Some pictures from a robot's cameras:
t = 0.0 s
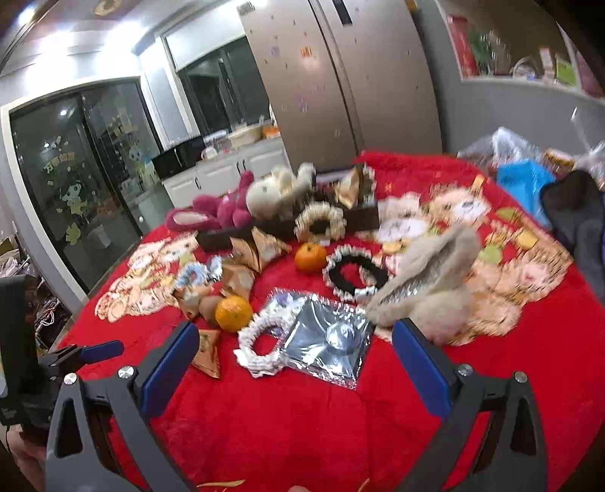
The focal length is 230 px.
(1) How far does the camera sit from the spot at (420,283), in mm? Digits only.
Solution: 176
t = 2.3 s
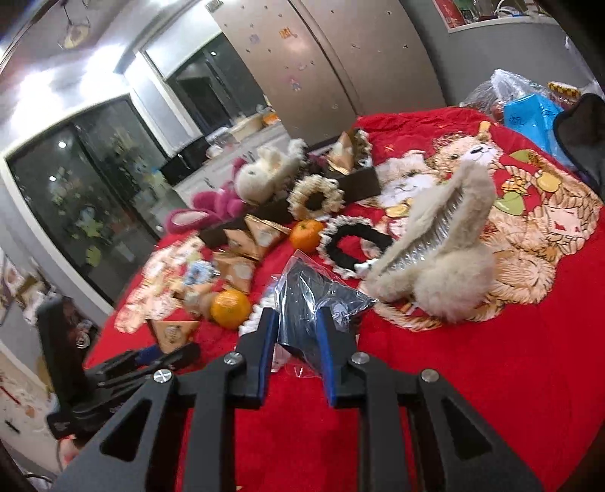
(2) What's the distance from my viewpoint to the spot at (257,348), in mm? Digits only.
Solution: 86
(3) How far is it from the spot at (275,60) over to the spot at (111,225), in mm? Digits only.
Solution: 1704
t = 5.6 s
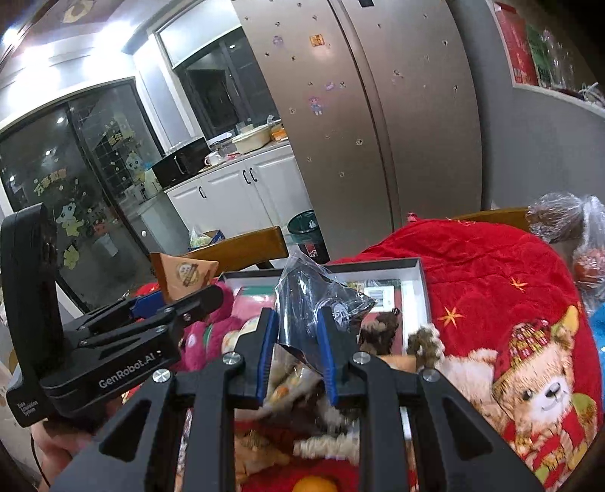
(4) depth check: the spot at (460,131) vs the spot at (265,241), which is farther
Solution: spot at (460,131)
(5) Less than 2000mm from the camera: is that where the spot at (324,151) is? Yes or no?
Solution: yes
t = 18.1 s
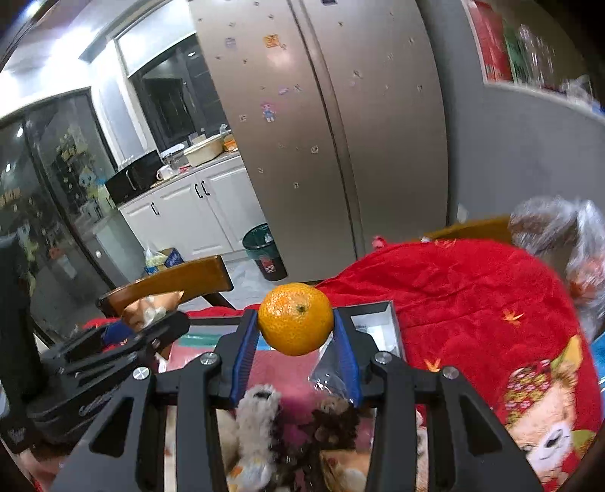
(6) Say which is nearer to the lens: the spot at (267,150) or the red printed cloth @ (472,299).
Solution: red printed cloth @ (472,299)
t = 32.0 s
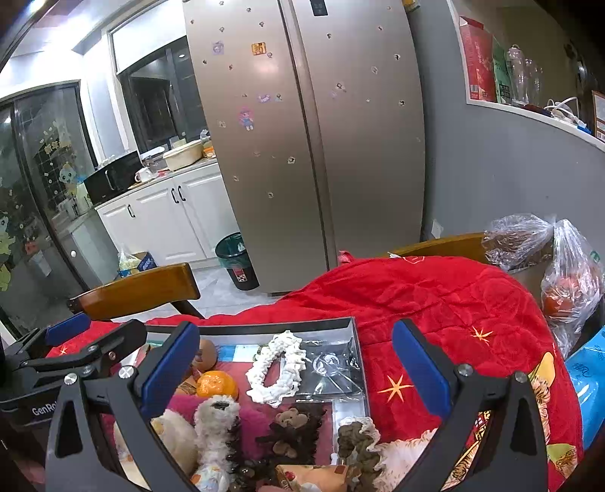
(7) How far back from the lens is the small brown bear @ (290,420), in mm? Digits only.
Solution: 141
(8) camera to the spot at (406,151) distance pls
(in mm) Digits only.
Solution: 846
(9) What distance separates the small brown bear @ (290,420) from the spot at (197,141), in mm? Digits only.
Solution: 1699
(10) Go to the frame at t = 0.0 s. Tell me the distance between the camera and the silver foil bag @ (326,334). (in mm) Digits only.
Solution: 192
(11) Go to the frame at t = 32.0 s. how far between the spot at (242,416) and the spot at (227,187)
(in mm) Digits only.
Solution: 953
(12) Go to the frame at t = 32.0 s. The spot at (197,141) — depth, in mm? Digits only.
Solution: 1395
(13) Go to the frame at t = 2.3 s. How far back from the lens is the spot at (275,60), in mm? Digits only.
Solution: 882
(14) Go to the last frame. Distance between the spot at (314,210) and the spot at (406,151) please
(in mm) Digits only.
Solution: 498
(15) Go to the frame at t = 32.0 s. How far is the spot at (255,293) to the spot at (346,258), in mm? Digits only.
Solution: 1225
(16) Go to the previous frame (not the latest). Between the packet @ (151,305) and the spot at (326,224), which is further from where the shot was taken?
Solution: spot at (326,224)
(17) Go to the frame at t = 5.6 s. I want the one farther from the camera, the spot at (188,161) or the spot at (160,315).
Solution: spot at (188,161)
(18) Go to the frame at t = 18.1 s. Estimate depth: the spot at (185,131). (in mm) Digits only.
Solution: 1630
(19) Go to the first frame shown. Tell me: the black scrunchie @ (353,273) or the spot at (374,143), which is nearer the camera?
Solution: black scrunchie @ (353,273)
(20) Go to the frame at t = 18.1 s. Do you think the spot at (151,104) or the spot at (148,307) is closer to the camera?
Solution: spot at (148,307)
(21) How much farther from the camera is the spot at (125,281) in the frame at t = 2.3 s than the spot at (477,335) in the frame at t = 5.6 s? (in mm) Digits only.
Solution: 1322
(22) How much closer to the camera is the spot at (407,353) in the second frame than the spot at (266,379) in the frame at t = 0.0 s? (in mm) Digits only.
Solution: 54
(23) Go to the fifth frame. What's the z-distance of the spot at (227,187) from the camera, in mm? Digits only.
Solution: 963
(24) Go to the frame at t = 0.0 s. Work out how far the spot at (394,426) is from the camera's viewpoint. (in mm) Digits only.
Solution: 118
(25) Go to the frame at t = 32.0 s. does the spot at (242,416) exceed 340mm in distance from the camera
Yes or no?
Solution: no
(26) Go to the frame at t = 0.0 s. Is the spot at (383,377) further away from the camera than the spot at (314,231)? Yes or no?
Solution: no
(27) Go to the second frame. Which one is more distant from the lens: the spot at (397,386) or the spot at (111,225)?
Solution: spot at (111,225)
